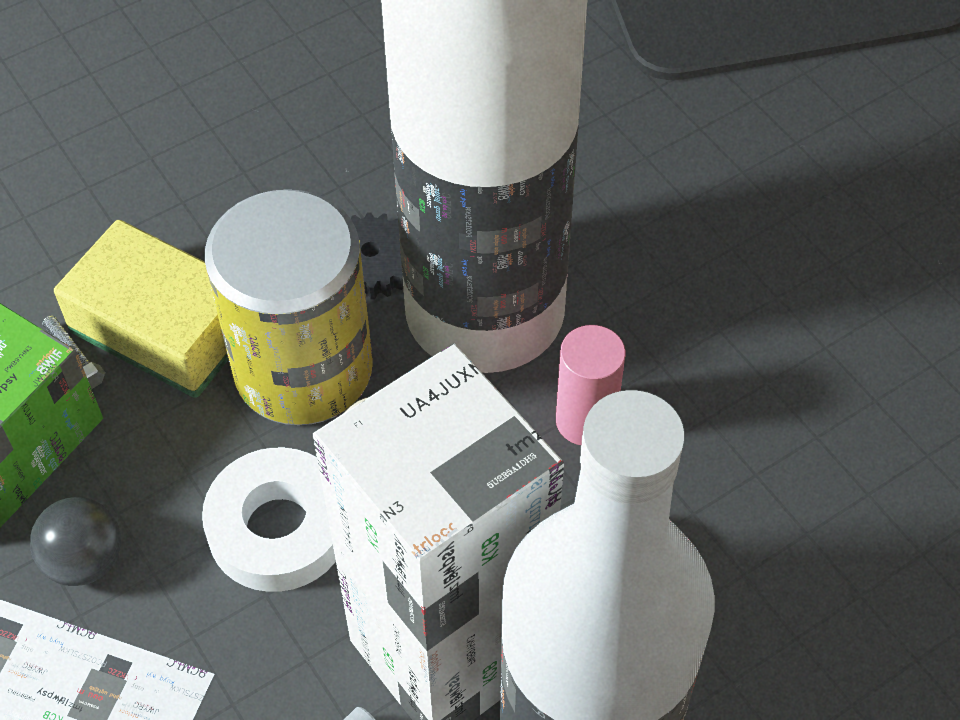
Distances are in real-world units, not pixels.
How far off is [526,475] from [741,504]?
0.807 feet

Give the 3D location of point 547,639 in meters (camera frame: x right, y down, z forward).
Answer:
(0.023, 0.096, 0.539)

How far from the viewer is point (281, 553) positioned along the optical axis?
29.80 inches

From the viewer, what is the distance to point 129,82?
952 millimetres

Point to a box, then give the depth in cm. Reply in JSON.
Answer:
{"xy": [433, 528], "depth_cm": 56.5}

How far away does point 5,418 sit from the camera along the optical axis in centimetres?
74.4

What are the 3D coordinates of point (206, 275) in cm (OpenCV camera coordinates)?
(-14.4, -4.4, 82.3)

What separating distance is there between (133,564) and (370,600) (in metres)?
0.168

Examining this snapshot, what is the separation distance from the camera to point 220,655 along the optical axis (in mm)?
748

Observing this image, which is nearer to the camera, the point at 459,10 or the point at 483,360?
the point at 459,10

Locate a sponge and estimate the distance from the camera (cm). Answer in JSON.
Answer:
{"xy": [146, 307], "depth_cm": 81.2}

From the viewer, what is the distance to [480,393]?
59.6cm

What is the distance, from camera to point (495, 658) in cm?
68.8

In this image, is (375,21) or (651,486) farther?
(375,21)

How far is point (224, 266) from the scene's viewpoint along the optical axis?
738mm

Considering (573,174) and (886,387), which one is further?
(886,387)

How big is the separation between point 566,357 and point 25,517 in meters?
0.284

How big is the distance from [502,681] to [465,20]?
10.43 inches

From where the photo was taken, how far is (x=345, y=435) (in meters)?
0.586
